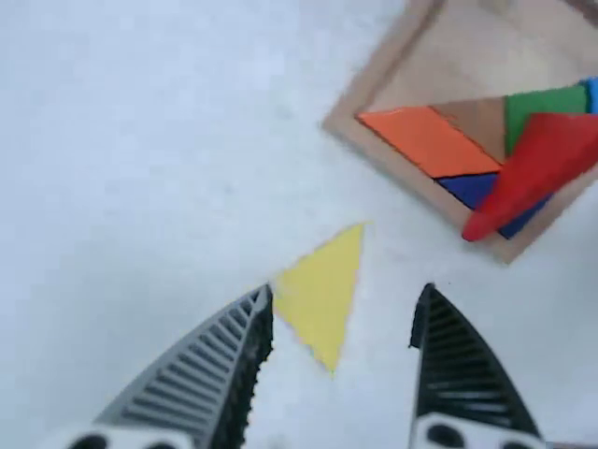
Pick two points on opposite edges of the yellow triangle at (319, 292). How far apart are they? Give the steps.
Real span: about 4.8 cm
Edge pixels: (274, 283), (351, 299)
Apparent span = sqrt((351 - 274)^2 + (299 - 283)^2) = 79 px
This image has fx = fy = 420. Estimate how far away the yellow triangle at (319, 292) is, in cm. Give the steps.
Distance = focal length * real span / apparent span = 420 * 4.8 / 79 = 25.5 cm
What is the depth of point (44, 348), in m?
0.30
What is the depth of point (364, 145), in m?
0.22
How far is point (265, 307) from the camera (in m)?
0.12
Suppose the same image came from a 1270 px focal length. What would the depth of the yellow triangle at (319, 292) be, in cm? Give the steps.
Distance = focal length * real span / apparent span = 1270 * 4.8 / 79 = 77.2 cm
